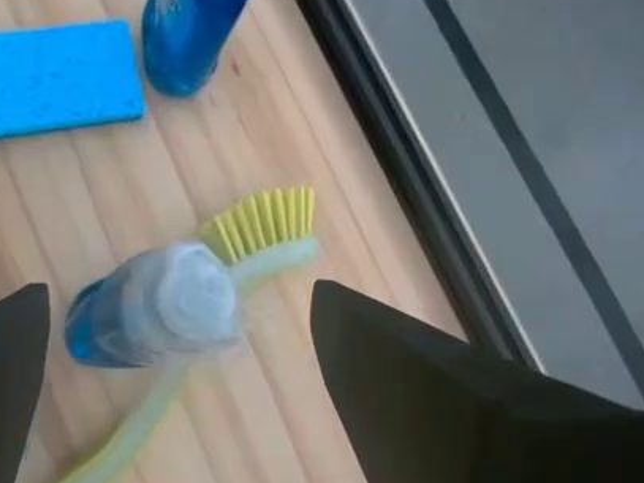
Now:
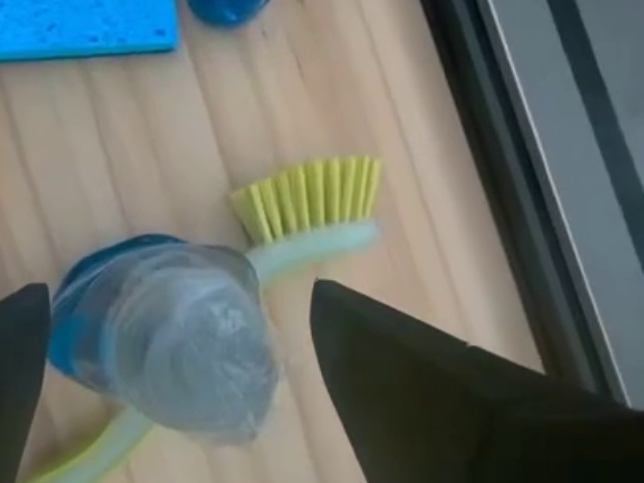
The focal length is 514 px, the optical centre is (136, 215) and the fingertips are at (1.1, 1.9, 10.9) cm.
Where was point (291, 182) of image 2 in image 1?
[247, 211]
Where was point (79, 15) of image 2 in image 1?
[65, 96]
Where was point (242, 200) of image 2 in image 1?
[210, 230]
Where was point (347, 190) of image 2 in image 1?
[290, 214]
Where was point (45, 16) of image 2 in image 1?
[38, 99]
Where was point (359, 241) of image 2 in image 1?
[306, 253]
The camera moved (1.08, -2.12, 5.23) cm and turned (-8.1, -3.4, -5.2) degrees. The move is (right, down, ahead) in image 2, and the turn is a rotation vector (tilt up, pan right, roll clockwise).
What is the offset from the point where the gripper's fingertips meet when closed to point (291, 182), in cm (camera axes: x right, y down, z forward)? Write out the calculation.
Same point in image 1: (247, 211)
Lens distortion: small
Without the rotation = (247, 211) rotated by (8.1, 3.4, 5.2) degrees = (284, 149)
Disparity in y = 149 - 182 = -33 px
Pixels from centre = 149 - 215 = -66 px
Depth = (focal length × move down - pixels from centre × move ahead) / disparity = (514 × (-2.12) - (-66) × 5.23) / (-33) = (-1089.68 - (-345.18)) / (-33) = -744.5 / (-33) = 22.6 cm
Right of the camera = (x - centre x) × depth / focal length = (291 - 136) × 22.6 / 514 = 6.8 cm
Down from the camera = (y - centre y) × depth / focal length = (182 - 215) × 22.6 / 514 = -1.5 cm
Offset = (right, down, depth) - fingertips = (6.8, -1.5, 22.6) - (1.1, 1.9, 10.9) = (5.7, -3.4, 11.7) cm
Between the fingers? no
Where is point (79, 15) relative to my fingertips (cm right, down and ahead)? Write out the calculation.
Same point in image 1: (65, 96)
Lens distortion: small
Without the rotation = (65, 96) rotated by (8.1, 3.4, 5.2) degrees = (108, 12)
Disparity in x = 108 - 79 = 29 px
Pixels from centre = 108 - 136 = -28 px
Depth = (focal length × move right - pixels from centre × move ahead) / disparity = (514 × 1.08 - (-28) × 5.23) / 29 = (555.12 - (-146.44)) / 29 = 701.56 / 29 = 24.2 cm
Right of the camera = (x - centre x) × depth / focal length = (79 - 136) × 24.2 / 514 = -2.7 cm
Down from the camera = (y - centre y) × depth / focal length = (15 - 215) × 24.2 / 514 = -9.4 cm
Offset = (right, down, depth) - fingertips = (-2.7, -9.4, 24.2) - (1.1, 1.9, 10.9) = (-3.8, -11.3, 13.3) cm
Between the fingers? no
